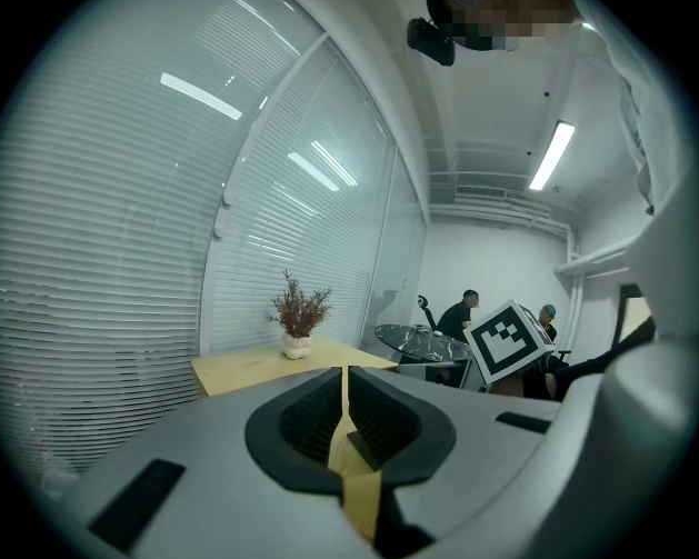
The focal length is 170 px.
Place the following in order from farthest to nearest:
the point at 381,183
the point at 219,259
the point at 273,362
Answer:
1. the point at 381,183
2. the point at 273,362
3. the point at 219,259

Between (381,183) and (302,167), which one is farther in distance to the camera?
(381,183)

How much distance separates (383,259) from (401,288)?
81.3 centimetres

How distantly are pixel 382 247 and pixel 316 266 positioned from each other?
0.79 m

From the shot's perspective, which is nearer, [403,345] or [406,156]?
[403,345]

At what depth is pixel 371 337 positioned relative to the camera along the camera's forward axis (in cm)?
152.7

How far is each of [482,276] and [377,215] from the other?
2.72m

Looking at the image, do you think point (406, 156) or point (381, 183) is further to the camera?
point (406, 156)

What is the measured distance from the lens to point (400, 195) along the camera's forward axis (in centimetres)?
162.0

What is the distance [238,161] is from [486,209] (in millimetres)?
3476

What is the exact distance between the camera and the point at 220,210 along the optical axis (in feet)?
1.29

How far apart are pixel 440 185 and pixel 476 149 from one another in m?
1.02

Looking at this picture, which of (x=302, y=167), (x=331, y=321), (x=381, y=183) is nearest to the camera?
(x=302, y=167)

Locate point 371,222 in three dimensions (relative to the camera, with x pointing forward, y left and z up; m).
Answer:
(1.181, -0.162, 0.414)

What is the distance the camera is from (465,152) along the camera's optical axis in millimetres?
2104

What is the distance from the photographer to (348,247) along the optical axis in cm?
98.5

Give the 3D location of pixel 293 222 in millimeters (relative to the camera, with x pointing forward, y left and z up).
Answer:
(640, 224, 230)

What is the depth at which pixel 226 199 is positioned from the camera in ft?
1.29

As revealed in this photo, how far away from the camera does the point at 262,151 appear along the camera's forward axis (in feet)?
1.51

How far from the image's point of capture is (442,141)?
208.2cm

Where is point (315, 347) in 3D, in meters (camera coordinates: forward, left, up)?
(0.675, 0.146, -0.290)

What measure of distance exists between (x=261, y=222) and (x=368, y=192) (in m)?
0.82

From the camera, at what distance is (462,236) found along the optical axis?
2.92m
